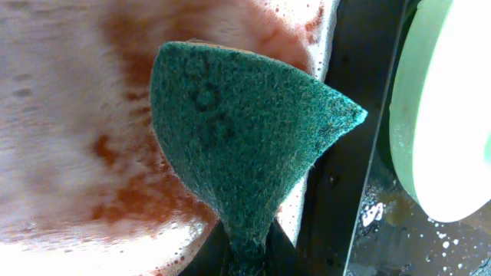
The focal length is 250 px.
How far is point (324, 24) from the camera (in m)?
0.109
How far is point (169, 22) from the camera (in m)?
0.082
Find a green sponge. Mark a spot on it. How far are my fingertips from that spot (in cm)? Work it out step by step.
Where the fingertips would meet: pixel (245, 226), depth ≈ 9.5 cm
Green sponge: pixel (249, 119), depth ≈ 6.8 cm
Forward = object depth − fingertip depth = 6.8 − 9.5 = -2.7 cm
Right of the fingertips ≈ 0.1 cm
Down from the fingertips ≈ -3.9 cm
Straight-line distance = √(forward² + right² + down²) = √((-2.7)² + 0.1² + (-3.9)²) = 4.7 cm
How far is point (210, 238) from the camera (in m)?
0.072
